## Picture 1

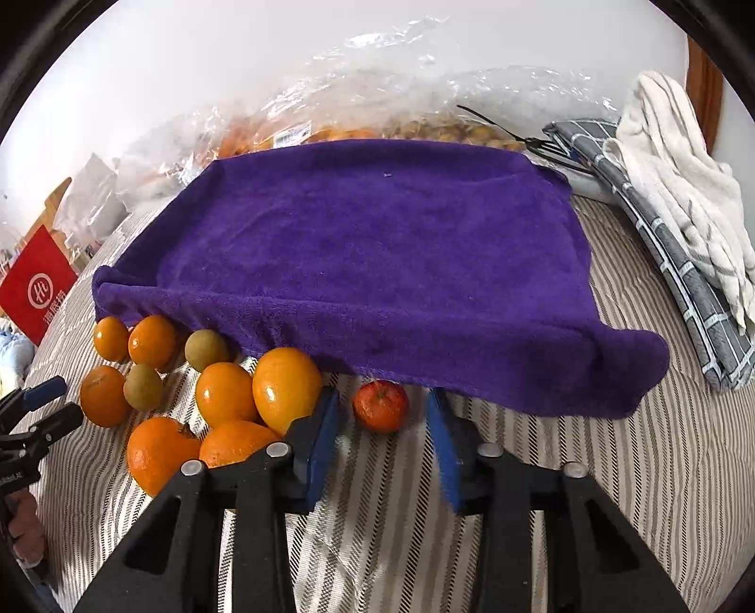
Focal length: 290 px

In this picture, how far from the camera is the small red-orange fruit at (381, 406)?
4.4 inches.

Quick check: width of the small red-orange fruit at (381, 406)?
0.9 inches.

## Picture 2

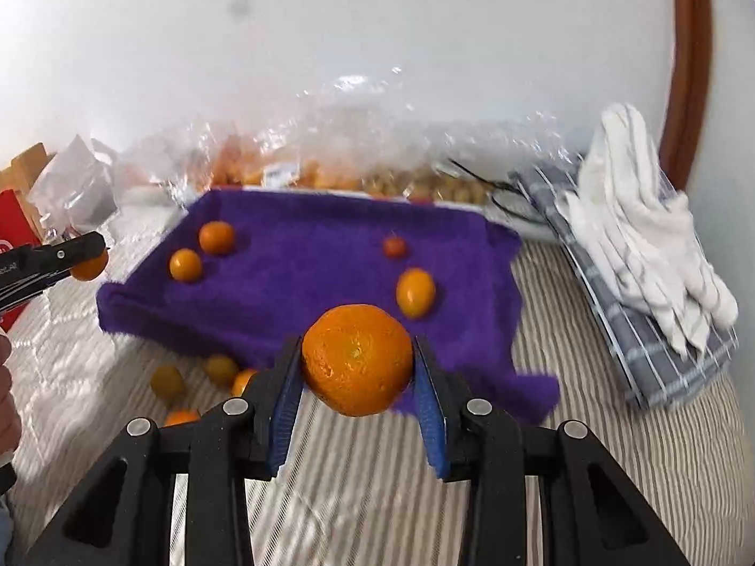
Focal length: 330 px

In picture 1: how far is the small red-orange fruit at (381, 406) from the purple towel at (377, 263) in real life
3.7 inches.

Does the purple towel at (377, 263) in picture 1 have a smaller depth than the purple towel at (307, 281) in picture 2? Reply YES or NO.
YES.

